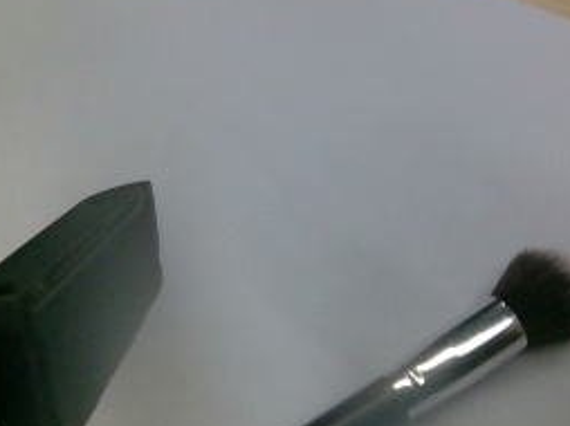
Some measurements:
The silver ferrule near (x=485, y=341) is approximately 1.8 centimeters in width.
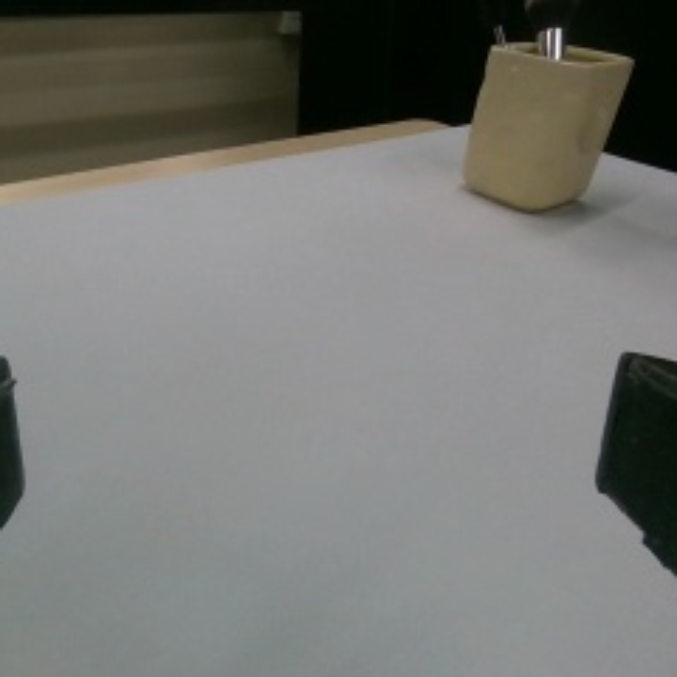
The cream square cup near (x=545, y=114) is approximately 9.7 centimeters in width.
